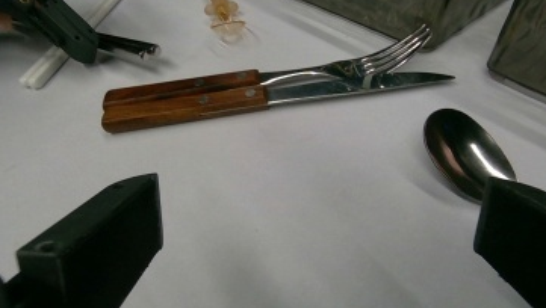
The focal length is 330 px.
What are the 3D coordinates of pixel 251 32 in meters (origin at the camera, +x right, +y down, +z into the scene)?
(-0.016, -0.093, 0.253)

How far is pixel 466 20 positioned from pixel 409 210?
0.153 metres

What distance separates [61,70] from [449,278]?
0.943ft

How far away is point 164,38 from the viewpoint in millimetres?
266

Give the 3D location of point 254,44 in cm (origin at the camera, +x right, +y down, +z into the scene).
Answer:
(-1.3, -8.0, 24.1)

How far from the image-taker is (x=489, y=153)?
5.36 inches

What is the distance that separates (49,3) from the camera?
0.233 meters

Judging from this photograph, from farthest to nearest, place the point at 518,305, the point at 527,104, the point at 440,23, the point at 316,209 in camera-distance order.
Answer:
the point at 440,23 → the point at 527,104 → the point at 316,209 → the point at 518,305

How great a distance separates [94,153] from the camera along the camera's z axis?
190 mm

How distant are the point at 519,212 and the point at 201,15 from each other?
10.75 inches

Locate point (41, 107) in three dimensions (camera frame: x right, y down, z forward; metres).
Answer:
(-0.156, -0.031, 0.227)

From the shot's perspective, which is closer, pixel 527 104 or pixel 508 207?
pixel 508 207

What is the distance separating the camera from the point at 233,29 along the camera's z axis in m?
0.258

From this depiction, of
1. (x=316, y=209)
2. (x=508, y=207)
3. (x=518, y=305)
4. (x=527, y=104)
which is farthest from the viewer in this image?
(x=527, y=104)

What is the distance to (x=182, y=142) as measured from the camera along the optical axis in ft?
0.610

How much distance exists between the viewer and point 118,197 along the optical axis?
7.3cm

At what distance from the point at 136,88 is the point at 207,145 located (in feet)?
0.215

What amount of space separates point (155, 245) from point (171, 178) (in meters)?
0.091

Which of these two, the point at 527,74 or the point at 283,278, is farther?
the point at 527,74

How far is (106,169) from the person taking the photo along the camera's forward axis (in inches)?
7.08

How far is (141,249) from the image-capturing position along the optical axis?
7.6 centimetres

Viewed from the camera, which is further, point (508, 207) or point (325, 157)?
point (325, 157)

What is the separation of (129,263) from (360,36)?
0.212 m
